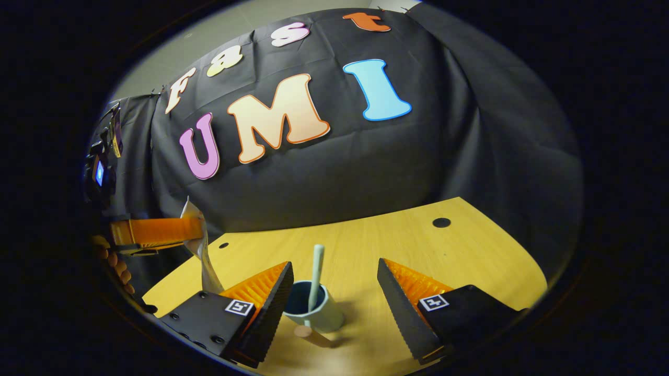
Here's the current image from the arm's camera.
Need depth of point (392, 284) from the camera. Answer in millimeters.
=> 100mm
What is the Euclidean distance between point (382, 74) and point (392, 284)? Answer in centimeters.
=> 64.6cm
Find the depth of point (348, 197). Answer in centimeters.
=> 58.8cm
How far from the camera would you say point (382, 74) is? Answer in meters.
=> 0.430m
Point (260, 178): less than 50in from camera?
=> yes
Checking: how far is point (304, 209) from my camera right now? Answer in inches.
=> 24.5in
